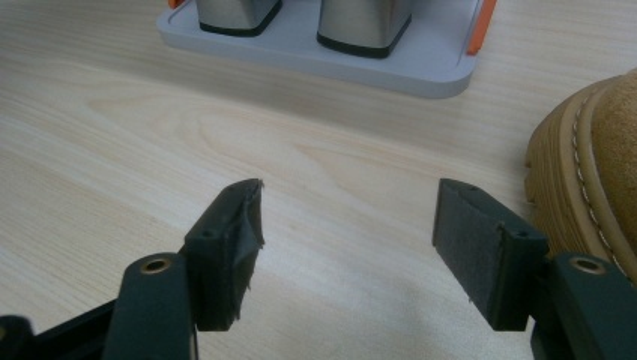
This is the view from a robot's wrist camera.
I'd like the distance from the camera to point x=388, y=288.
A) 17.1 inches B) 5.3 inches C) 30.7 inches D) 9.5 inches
B) 5.3 inches

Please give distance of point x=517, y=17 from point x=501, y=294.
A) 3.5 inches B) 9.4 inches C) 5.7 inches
B) 9.4 inches

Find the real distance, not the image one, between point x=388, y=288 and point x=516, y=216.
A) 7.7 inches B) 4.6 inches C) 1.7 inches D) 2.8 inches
D) 2.8 inches

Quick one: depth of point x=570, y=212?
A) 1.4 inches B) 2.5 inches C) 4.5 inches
C) 4.5 inches

